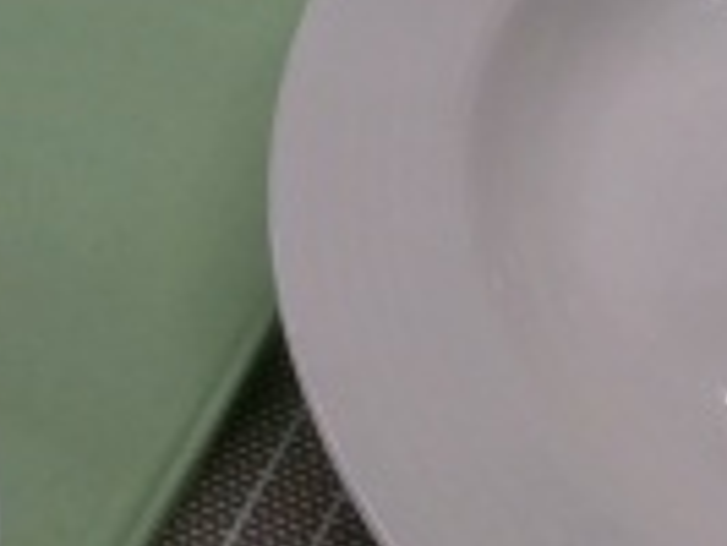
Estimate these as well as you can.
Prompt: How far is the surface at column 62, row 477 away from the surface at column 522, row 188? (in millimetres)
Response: In the real scene, the surface at column 62, row 477 and the surface at column 522, row 188 are separated by 89 millimetres, point to point.

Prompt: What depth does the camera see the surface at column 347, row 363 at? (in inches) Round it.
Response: Relative to the camera, the surface at column 347, row 363 sits at a depth of 7 inches.

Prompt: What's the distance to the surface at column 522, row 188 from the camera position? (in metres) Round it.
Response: In camera coordinates, the surface at column 522, row 188 has a depth of 0.20 metres.

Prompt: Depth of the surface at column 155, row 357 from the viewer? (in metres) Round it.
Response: The depth of the surface at column 155, row 357 is 0.21 metres.

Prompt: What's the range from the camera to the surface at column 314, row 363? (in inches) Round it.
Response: The range from the camera to the surface at column 314, row 363 is 7 inches.

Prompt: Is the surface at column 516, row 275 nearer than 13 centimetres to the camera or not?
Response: no

